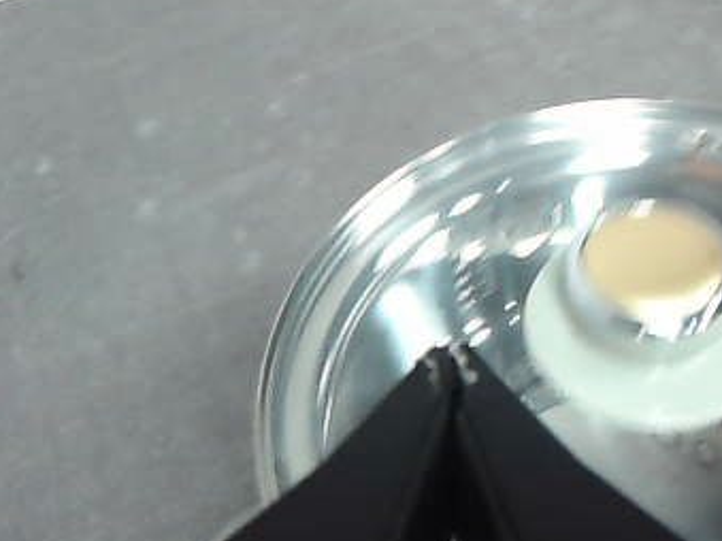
Operator: What depth would a depth sensor at the camera report for the spot at (x=331, y=194)?
Robot: About 0.562 m
Operator: Which is closer: the spot at (x=239, y=118), the spot at (x=395, y=333)?
Robot: The spot at (x=395, y=333)
Operator: Distance, the spot at (x=265, y=378) to the spot at (x=395, y=333)?
Robot: About 0.059 m
Operator: I'd like to know the distance between the spot at (x=239, y=118) and the spot at (x=265, y=433).
Robot: About 0.347 m
Operator: i need the depth for the spot at (x=73, y=450)
Robot: About 0.484 m
Operator: Could you estimate how far the spot at (x=265, y=433) is from the camera?
Robot: About 0.308 m
